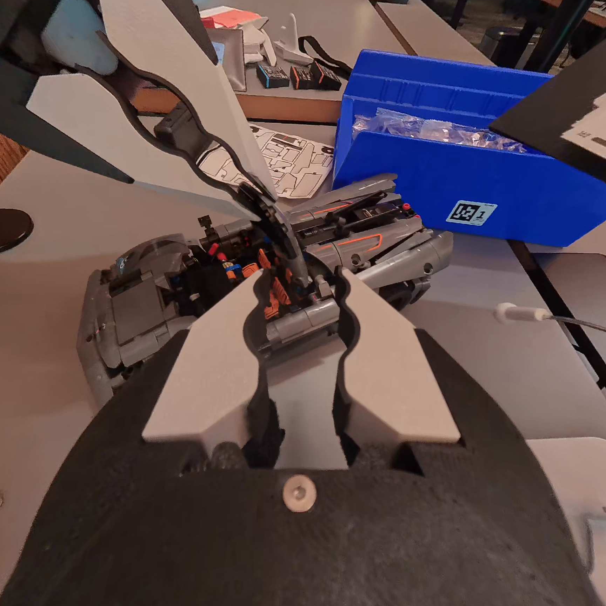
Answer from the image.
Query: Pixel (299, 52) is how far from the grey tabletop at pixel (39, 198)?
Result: roughly 463 millimeters
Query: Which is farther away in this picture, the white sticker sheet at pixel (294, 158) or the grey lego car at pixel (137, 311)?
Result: The white sticker sheet lies farther out.
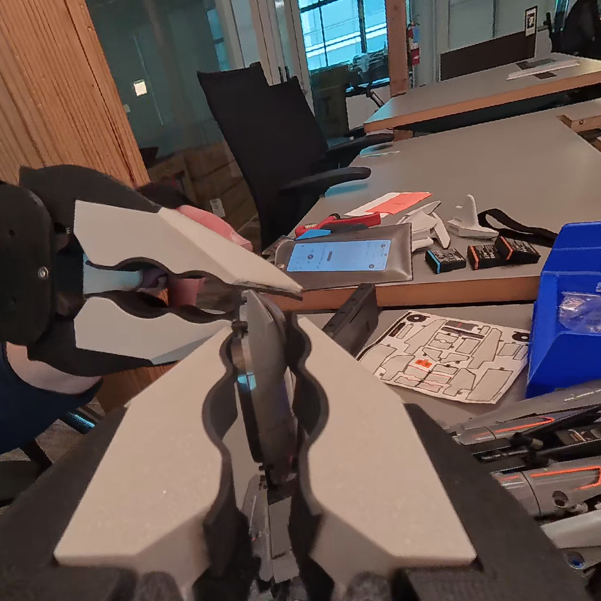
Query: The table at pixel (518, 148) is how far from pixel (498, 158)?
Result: roughly 72 millimeters
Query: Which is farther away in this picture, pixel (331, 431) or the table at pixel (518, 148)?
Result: The table at pixel (518, 148) lies farther out.
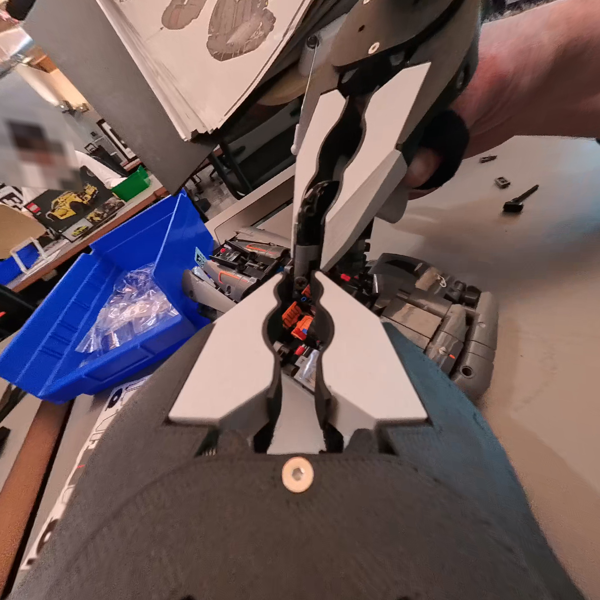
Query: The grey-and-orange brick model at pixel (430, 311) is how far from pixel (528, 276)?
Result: roughly 103 millimeters
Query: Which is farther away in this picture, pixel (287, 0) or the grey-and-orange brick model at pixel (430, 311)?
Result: Pixel (287, 0) lies farther out.
